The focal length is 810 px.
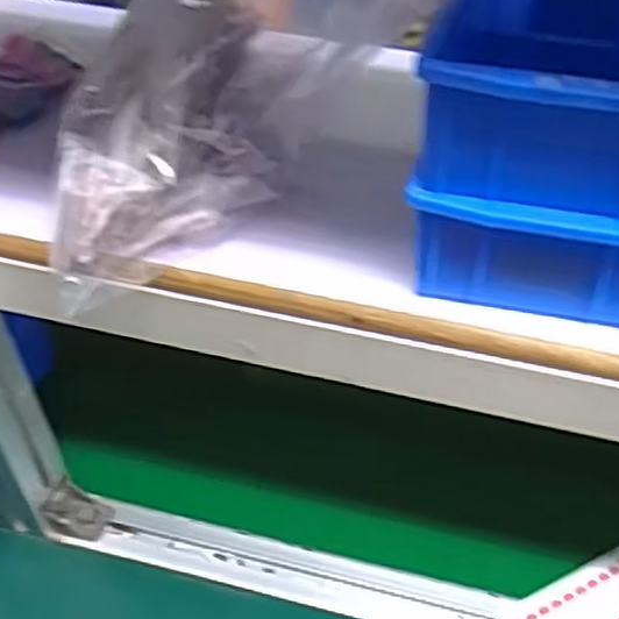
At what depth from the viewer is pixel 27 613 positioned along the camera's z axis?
527mm

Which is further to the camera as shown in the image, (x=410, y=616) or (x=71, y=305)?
(x=410, y=616)

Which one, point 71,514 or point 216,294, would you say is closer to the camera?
point 216,294

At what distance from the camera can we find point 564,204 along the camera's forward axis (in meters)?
0.349

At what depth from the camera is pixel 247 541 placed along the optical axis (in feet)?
1.892

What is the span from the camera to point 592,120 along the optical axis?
0.325 meters

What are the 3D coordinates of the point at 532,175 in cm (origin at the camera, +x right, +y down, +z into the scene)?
(9.7, -5.7, 34.6)

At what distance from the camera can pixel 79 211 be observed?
415mm

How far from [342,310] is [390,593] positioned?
231 millimetres

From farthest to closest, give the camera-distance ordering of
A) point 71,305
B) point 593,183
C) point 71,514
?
1. point 71,514
2. point 71,305
3. point 593,183

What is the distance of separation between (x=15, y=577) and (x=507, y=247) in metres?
0.398

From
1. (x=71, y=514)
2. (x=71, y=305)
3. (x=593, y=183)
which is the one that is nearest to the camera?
(x=593, y=183)

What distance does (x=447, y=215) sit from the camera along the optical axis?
14.52 inches

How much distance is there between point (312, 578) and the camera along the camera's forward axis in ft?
1.790

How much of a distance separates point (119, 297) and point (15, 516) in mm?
227

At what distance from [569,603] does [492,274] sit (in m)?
0.264

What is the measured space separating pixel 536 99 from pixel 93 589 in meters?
0.418

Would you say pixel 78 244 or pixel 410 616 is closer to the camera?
pixel 78 244

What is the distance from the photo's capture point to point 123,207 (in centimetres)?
41.8

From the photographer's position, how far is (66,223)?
0.421 m

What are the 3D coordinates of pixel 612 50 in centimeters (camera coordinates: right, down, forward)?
(18.2, -15.4, 48.1)

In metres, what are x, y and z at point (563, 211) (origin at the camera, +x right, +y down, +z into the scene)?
(0.112, -0.043, 0.351)

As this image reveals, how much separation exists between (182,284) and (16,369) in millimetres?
148
